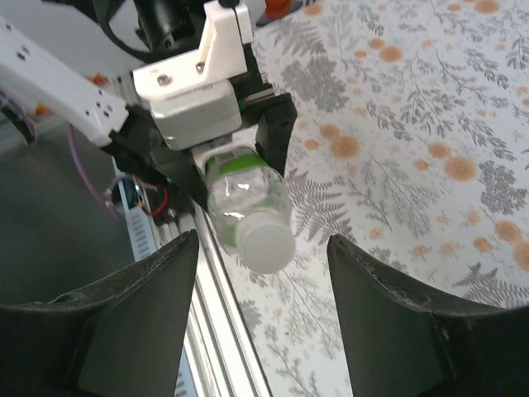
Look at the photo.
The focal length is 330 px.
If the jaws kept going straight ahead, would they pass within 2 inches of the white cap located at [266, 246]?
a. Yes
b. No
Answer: a
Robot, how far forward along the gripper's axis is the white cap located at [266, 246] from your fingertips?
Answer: 0.6 inches
